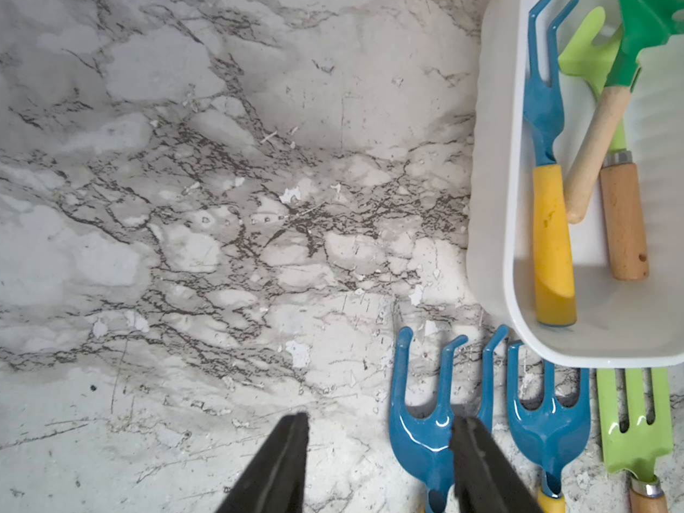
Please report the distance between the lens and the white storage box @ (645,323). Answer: Roughly 244 millimeters from the viewpoint.
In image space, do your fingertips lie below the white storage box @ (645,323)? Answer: Yes.
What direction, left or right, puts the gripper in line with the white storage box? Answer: The white storage box? right.
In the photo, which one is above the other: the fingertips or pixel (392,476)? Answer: In the photo, the fingertips are above pixel (392,476).
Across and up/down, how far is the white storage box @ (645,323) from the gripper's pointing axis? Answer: Move 179 millimeters right and 76 millimeters down.
